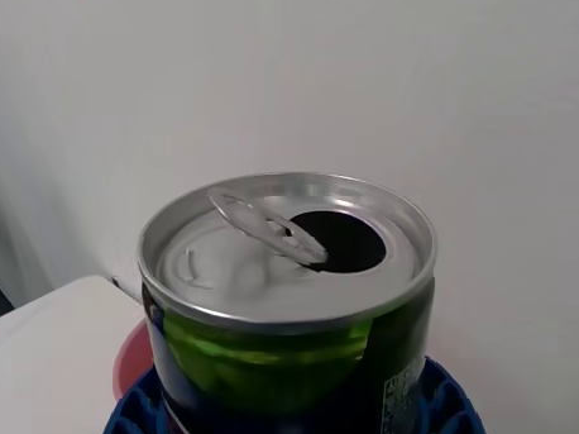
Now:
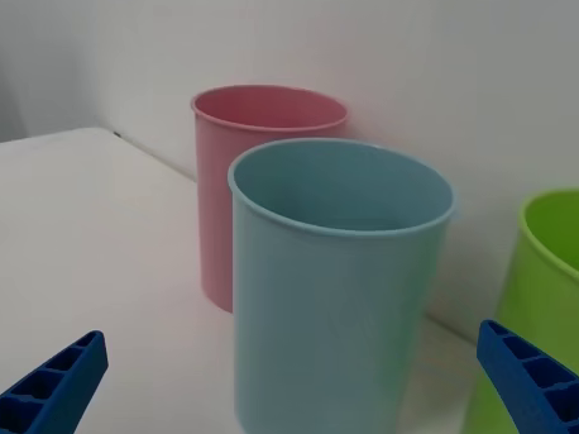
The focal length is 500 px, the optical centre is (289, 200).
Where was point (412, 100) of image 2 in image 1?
[467, 300]
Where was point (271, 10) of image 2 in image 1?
[232, 163]
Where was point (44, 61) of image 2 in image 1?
[37, 206]
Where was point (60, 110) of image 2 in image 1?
[63, 256]
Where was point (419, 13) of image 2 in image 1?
[447, 170]
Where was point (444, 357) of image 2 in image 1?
out of view
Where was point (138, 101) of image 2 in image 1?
[125, 257]
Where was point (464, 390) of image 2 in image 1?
out of view
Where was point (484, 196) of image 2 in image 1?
out of view
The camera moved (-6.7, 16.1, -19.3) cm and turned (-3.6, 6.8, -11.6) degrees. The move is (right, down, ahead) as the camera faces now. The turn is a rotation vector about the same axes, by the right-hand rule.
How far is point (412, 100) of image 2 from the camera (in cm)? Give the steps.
Same point in image 1: (467, 300)
Lens distortion: small
Without the rotation = (467, 300) rotated by (3.6, -6.8, 11.6) degrees = (382, 292)
Disparity in y = 292 - 100 = 192 px
Pixels from centre = 292 - 200 = 92 px
Depth = (focal length × move down - pixels from centre × move ahead) / disparity = (500 × 16.1 - 92 × (-19.3)) / 192 = (8050 - (-1775.6)) / 192 = 9825.6 / 192 = 51.2 cm
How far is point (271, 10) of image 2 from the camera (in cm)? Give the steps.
Same point in image 1: (232, 163)
Lens distortion: small
Without the rotation = (232, 163) rotated by (3.6, -6.8, 11.6) degrees = (183, 113)
Disparity in y = 113 - 10 = 103 px
Pixels from centre = 113 - 200 = -87 px
Depth = (focal length × move down - pixels from centre × move ahead) / disparity = (500 × 16.1 - (-87) × (-19.3)) / 103 = (8050 - 1679.1) / 103 = 6370.9 / 103 = 61.9 cm
